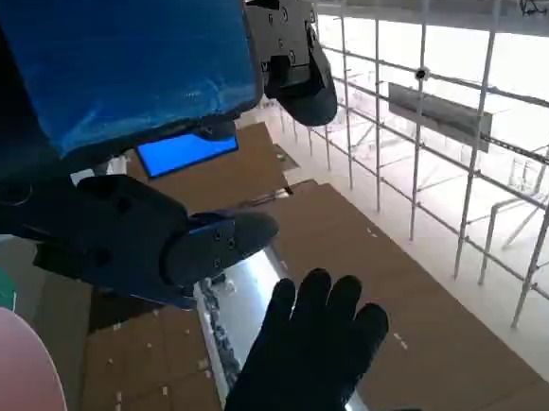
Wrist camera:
1. Camera distance of pixel column 380, row 108, in m? Leave out the unit.
4.05
2. Camera distance of pixel column 391, row 385, in m? Leave out the unit.
2.14
3. Camera distance of pixel column 497, row 265, in m? Leave out the unit.
2.90
4. Camera distance of pixel column 486, row 377, in m? Leave out the unit.
2.13
